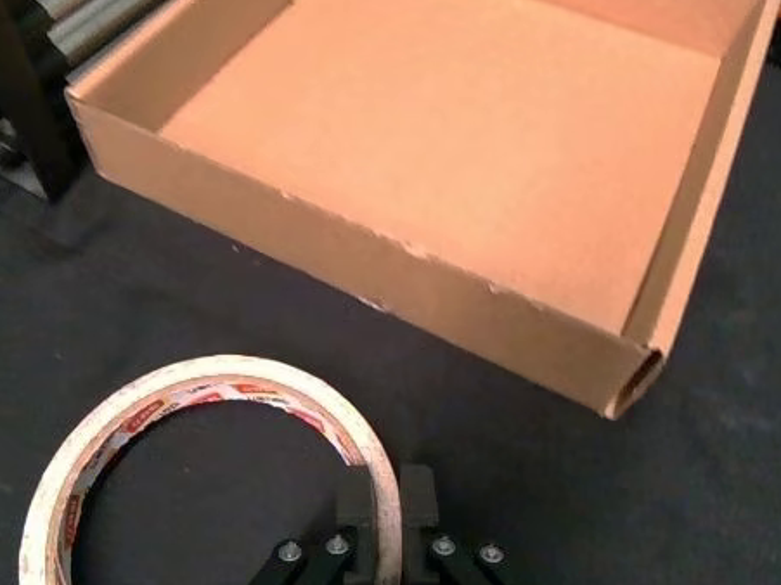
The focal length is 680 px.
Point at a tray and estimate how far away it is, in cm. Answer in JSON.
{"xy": [463, 111], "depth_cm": 27.7}
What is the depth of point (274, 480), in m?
0.19
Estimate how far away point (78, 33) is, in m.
0.23
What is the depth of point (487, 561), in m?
0.15
